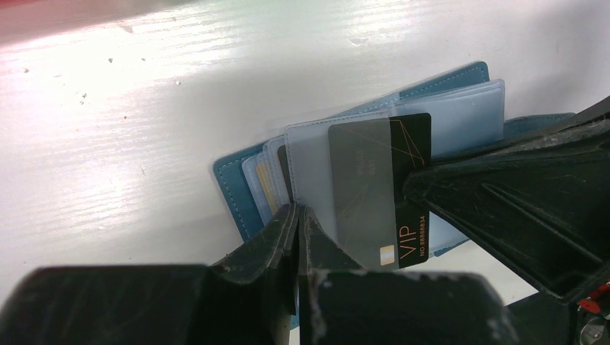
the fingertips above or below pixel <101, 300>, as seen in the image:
above
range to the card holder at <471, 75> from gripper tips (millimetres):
123
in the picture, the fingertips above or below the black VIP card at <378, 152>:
below
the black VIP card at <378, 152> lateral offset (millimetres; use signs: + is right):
38
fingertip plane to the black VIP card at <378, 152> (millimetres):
25
